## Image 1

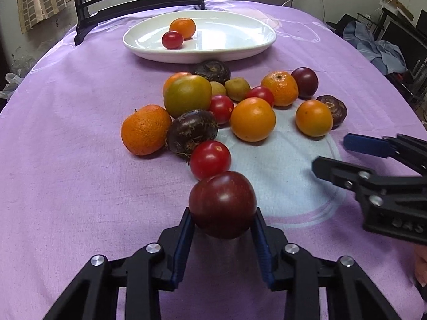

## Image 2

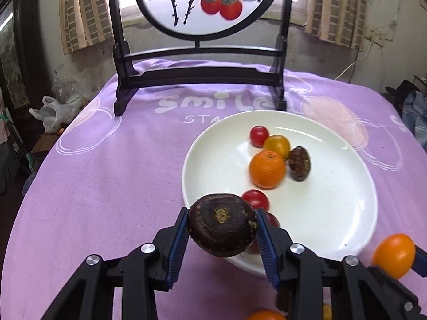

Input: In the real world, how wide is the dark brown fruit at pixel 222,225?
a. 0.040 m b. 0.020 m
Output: a
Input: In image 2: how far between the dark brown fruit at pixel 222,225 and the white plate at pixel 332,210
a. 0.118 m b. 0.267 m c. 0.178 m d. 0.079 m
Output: c
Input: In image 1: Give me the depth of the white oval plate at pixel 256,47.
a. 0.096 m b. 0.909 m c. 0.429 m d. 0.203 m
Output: d
